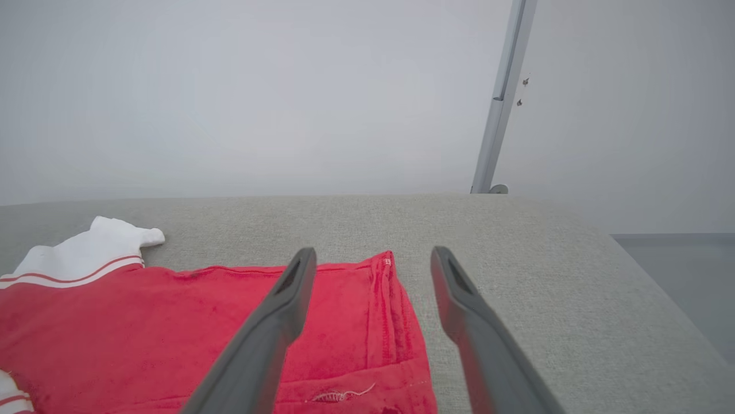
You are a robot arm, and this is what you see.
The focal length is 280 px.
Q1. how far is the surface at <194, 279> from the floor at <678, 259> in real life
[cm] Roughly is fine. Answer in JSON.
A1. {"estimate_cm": 121}

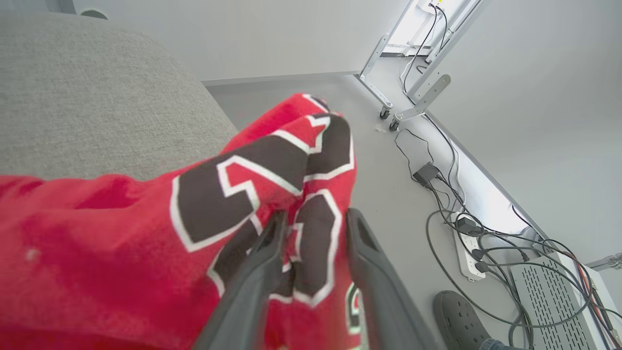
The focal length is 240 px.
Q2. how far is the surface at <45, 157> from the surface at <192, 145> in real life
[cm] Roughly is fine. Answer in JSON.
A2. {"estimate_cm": 9}

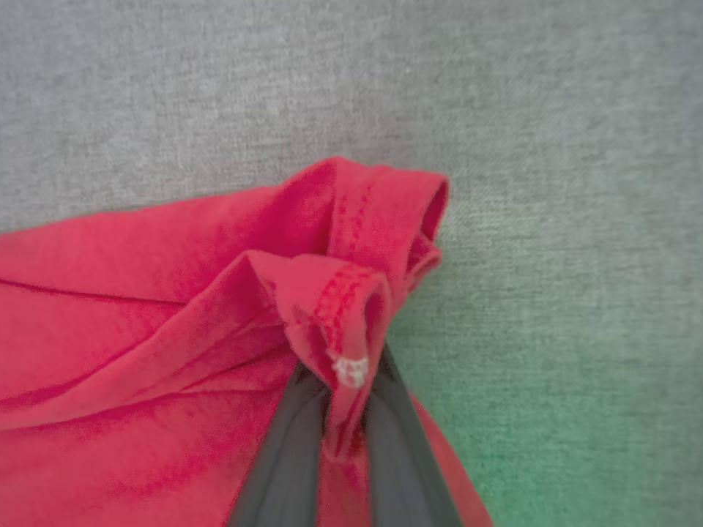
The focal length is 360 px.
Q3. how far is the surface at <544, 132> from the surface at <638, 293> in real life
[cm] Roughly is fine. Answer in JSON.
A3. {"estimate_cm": 4}

